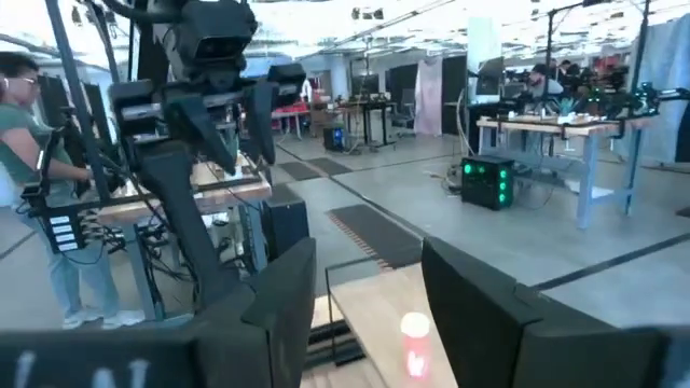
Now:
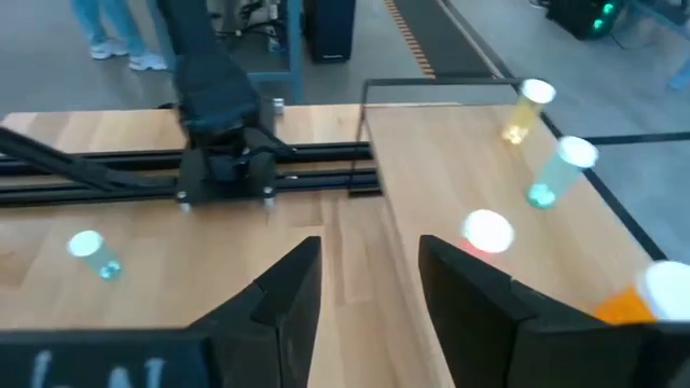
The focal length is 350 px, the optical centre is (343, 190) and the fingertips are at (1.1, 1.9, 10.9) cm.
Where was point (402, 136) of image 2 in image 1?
[360, 297]
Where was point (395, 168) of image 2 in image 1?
[360, 318]
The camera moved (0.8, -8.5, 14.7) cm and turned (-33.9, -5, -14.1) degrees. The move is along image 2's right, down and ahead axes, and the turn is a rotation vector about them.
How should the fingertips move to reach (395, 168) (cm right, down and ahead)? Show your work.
In image 1: (360, 318)
Lens distortion: small
Corrected for the turn = (360, 318) rotated by (33.9, 5, 14.1) degrees = (385, 110)
Shift in y = 110 - 168 = -58 px
Pixels from centre = 110 - 190 = -80 px
Depth = (focal length × move down - pixels from centre × move ahead) / shift = (350 × (-8.5) - (-80) × 14.7) / (-58) = (-2975 - (-1176)) / (-58) = -1799 / (-58) = 31.0 cm
Right of the camera = (x - centre x) × depth / focal length = (395 - 343) × 31.0 / 350 = 4.6 cm
Down from the camera = (y - centre y) × depth / focal length = (168 - 190) × 31.0 / 350 = -1.9 cm
Offset = (right, down, depth) - fingertips = (4.6, -1.9, 31.0) - (1.1, 1.9, 10.9) = (3.5, -3.8, 20.1) cm
If I closed now, would that point be between the fingertips? no
